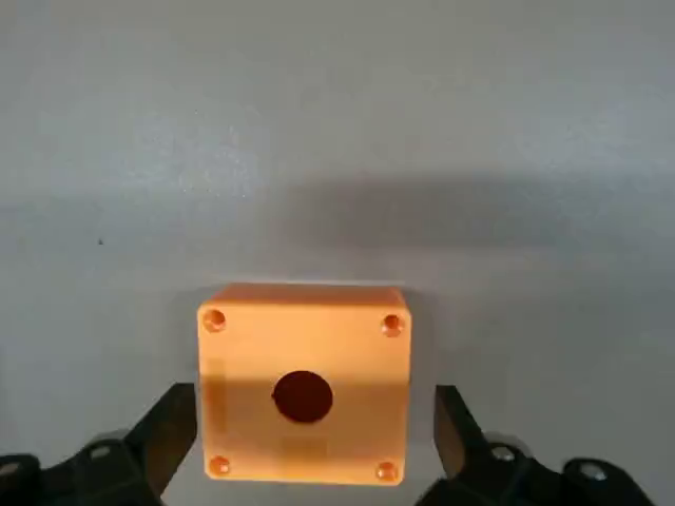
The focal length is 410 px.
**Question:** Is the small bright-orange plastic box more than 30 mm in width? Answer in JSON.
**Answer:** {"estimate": true}

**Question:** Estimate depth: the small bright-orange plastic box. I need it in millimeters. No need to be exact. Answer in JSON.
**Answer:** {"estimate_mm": 152}

